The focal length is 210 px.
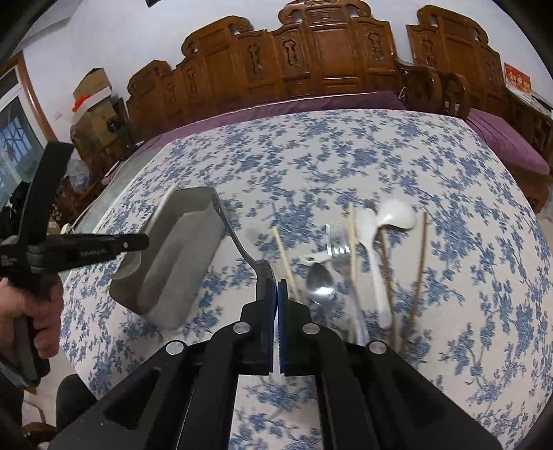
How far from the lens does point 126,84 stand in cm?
120.1

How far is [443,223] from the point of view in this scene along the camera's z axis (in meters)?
0.220

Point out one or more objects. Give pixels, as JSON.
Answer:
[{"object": "metal spoon", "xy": [238, 242]}, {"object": "window", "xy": [13, 145]}, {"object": "grey tray", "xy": [172, 256]}]

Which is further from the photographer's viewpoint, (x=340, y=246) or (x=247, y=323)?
(x=340, y=246)

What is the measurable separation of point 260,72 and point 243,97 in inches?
7.83

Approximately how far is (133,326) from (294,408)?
24.8 cm

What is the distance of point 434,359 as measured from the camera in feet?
0.437

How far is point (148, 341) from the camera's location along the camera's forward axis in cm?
22.3

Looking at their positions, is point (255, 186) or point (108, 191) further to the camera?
point (108, 191)

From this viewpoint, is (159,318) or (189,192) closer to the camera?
(159,318)

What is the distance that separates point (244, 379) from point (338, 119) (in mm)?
562

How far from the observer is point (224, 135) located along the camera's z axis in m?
0.582

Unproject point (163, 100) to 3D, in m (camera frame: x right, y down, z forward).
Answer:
(-0.866, -1.029, 1.250)

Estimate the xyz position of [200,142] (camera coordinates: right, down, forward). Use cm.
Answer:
(-24.1, -29.2, 61.2)

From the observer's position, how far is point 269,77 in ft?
3.286

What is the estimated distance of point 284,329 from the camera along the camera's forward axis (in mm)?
82

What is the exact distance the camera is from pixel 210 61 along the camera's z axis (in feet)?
3.287

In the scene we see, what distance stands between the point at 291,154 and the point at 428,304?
0.357 metres
